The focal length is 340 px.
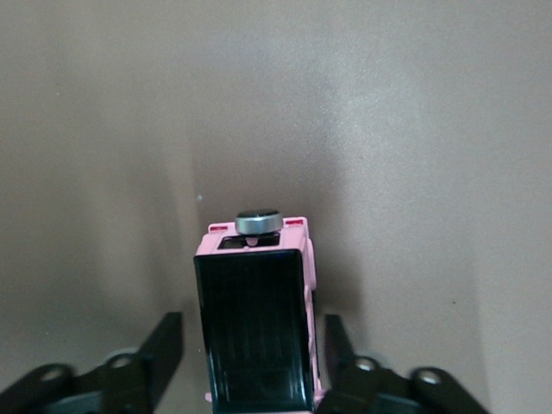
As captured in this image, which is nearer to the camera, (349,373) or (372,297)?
(349,373)

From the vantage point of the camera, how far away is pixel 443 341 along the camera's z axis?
0.18 meters

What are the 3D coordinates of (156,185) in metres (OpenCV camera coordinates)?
(-0.065, -0.013, 0.178)

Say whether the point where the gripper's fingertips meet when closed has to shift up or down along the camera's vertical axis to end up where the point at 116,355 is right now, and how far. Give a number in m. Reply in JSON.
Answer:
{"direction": "down", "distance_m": 0.024}

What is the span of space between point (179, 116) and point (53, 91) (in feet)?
0.23

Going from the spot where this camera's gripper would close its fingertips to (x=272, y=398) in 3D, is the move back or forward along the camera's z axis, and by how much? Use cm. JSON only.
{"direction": "back", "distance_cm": 3.3}

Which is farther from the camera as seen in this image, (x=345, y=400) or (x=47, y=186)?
(x=47, y=186)

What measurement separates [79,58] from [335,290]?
0.598ft

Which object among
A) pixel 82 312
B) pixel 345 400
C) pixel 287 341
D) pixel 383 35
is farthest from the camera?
pixel 82 312

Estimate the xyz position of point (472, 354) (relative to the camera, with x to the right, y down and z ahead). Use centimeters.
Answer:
(10.5, 7.9, 17.8)

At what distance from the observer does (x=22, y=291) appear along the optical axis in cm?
19.1

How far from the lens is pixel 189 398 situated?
19.1cm

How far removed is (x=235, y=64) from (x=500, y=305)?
0.19 metres

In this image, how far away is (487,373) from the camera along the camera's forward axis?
179mm

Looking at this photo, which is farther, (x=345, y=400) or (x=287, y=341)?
(x=287, y=341)

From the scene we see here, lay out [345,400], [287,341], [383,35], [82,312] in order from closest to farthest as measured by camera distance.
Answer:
[345,400] → [287,341] → [383,35] → [82,312]

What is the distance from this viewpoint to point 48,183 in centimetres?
18.2

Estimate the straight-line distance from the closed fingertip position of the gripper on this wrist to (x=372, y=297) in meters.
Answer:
0.06

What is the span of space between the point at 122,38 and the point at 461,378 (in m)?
0.26

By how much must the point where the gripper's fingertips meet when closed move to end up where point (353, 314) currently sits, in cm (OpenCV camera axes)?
(5.1, -0.3, 1.6)

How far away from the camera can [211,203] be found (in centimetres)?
17.8

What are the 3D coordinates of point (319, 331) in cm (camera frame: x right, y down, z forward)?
(2.3, 6.7, 18.2)

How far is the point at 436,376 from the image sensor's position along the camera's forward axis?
0.334 feet

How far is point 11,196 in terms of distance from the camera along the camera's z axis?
184 mm

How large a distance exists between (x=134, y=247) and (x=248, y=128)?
0.295 ft

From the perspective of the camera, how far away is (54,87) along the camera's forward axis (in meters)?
0.18

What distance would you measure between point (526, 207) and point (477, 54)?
8.0 centimetres
